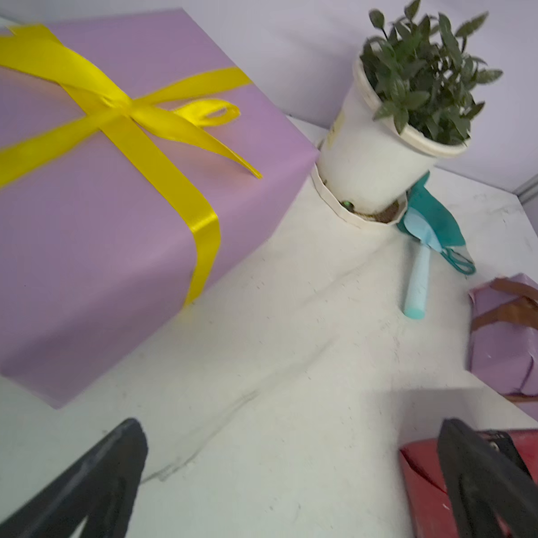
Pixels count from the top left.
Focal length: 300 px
Prompt: If the gripper pushed the pale blue cylindrical handle at (x=418, y=281) sideways away from itself, which way would the pale blue cylindrical handle at (x=418, y=281) slide, right or left, from the camera's view?
Response: Right.

Prompt: Were the small lilac box at (x=514, y=355) exchanged with an item placed at the very middle of the picture, in which direction, left or right, would the item be carried?
Response: Right.

